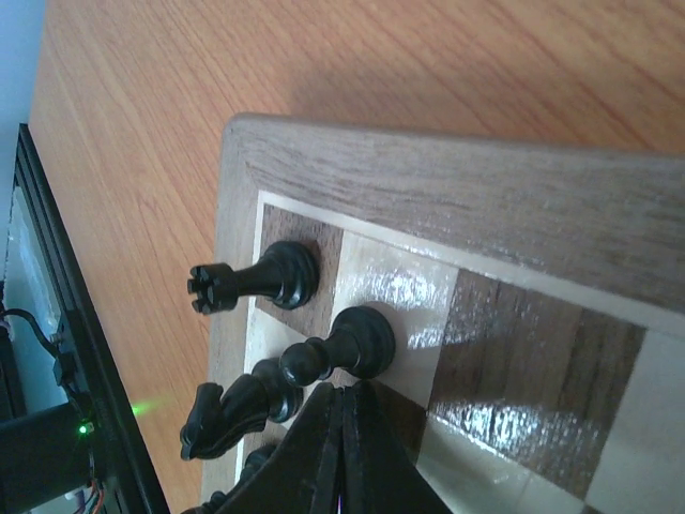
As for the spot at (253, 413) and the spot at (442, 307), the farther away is the spot at (253, 413).
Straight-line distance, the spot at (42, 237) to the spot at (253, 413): 39.3 cm.
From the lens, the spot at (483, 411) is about 7.7 cm away.
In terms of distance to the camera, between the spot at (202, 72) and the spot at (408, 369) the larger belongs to the spot at (202, 72).
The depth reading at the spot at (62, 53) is 28.9 cm.
